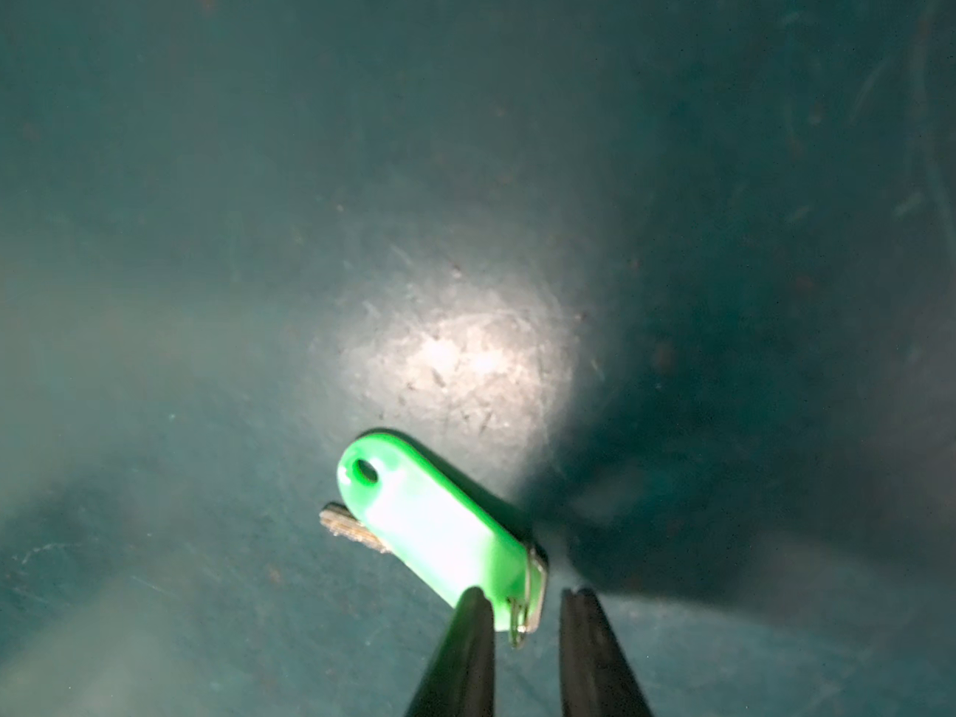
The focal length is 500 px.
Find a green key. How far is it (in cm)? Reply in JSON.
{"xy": [410, 505], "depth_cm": 10.5}
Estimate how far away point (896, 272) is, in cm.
6.7
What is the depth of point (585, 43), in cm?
6.7
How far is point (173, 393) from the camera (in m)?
0.116
